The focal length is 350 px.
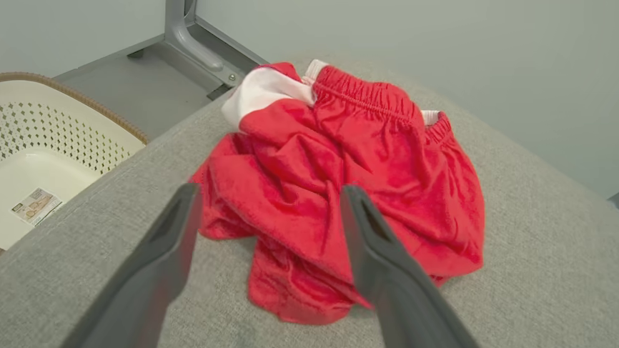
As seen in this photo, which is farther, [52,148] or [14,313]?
[52,148]

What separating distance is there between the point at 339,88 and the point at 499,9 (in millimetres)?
498

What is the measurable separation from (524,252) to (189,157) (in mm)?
254

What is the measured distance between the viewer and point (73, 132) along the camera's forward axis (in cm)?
51.8

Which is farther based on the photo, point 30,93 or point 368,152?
point 30,93

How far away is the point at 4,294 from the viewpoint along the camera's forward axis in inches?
6.01

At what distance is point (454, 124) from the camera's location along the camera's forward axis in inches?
14.68

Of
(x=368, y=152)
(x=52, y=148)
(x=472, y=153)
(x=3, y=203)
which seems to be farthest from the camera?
(x=52, y=148)

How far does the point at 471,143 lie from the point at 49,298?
1.177 ft

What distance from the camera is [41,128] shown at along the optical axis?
0.514 m

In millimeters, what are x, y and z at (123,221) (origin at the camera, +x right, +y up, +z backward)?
(-109, -28, -192)

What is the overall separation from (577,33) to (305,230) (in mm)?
602

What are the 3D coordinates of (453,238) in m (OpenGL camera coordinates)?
(0.082, -0.037, -0.213)

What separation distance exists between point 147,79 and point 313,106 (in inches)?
26.07

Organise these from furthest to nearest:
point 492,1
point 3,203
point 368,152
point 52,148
point 492,1 → point 52,148 → point 3,203 → point 368,152

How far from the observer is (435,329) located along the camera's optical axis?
67 millimetres

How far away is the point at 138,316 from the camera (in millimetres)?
64

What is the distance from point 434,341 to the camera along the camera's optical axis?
66mm

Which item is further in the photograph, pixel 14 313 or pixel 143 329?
pixel 14 313

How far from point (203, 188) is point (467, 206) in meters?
0.182

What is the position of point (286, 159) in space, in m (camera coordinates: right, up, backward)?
(-0.013, 0.008, -0.196)

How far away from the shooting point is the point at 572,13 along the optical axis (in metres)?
0.553

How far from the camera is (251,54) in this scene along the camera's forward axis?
83.9cm
